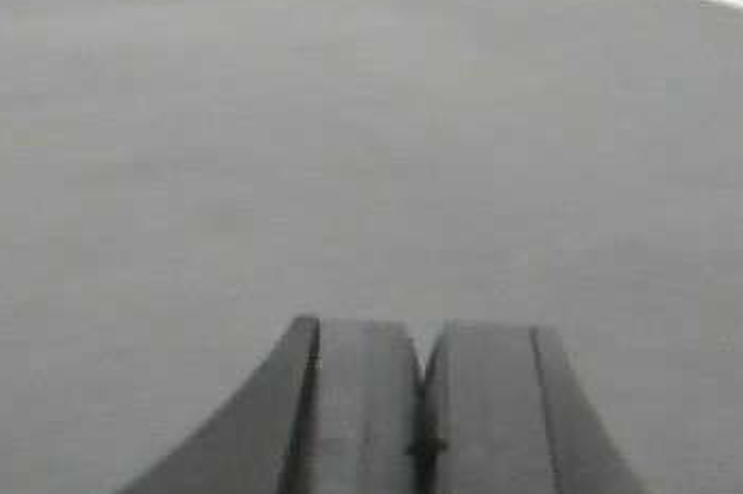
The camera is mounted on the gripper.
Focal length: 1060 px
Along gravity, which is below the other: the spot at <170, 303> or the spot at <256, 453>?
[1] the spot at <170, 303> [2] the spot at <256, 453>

[1] the spot at <170, 303>

